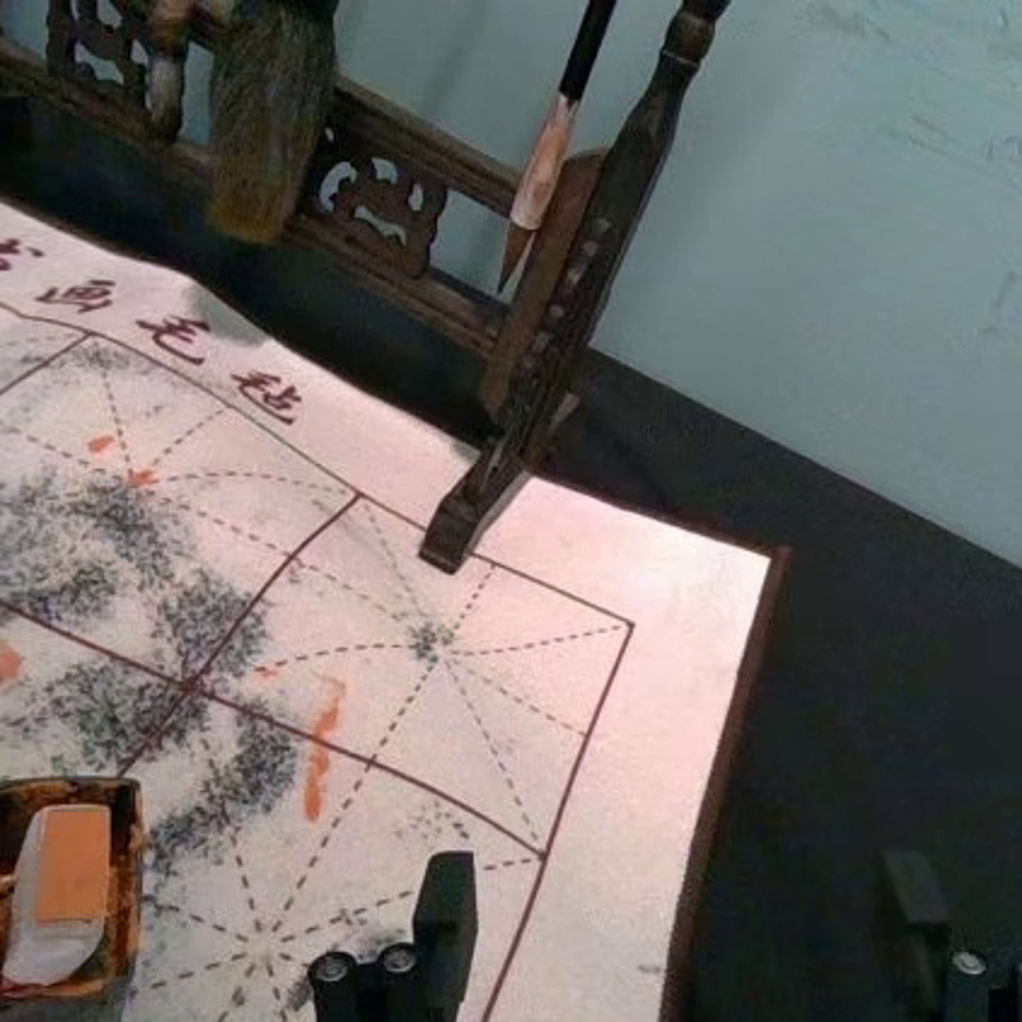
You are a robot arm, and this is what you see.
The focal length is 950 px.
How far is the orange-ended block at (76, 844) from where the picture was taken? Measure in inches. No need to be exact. 6 inches from the camera.
